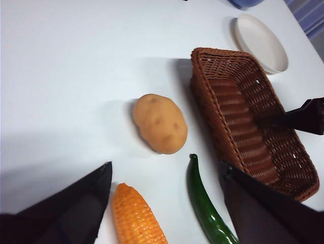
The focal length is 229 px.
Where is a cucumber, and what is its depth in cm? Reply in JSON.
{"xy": [205, 203], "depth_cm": 31.8}
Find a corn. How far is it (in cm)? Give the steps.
Pixel: (137, 216)
Endpoints: (114, 227), (151, 210)
Span in the image = sqrt((151 - 114)**2 + (227 - 210)**2) = 41 px
Physical span ~ 4.3 cm
Distance from the camera = focal length * physical span / span in the image = 229 * 4.3 / 41 = 24.0 cm
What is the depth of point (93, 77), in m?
0.35
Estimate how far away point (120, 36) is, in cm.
41.8
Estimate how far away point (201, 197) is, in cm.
32.2
